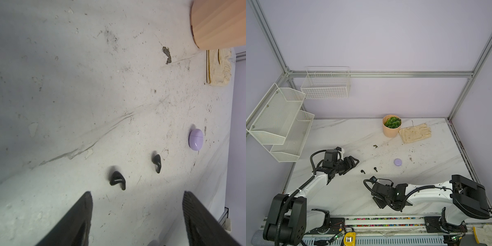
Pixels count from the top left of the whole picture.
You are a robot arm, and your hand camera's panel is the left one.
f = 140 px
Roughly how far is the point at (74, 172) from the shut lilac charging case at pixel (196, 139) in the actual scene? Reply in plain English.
The shut lilac charging case at pixel (196, 139) lies at a distance from the point at (74, 172) of about 265mm.

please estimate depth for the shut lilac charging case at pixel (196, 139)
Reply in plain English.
The camera sees the shut lilac charging case at pixel (196, 139) at a depth of 300mm.

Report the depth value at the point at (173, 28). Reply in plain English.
Looking through the camera, the point at (173, 28) is about 249mm away.

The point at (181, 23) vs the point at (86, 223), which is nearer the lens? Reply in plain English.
Between the point at (181, 23) and the point at (86, 223), the one closer to the camera is the point at (86, 223).

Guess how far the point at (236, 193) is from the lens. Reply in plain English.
The point at (236, 193) is at a depth of 613mm.

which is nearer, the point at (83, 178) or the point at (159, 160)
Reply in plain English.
Weighing the point at (83, 178) against the point at (159, 160) for camera distance, the nearer is the point at (83, 178).

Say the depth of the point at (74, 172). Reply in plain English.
The point at (74, 172) is at a depth of 148mm.

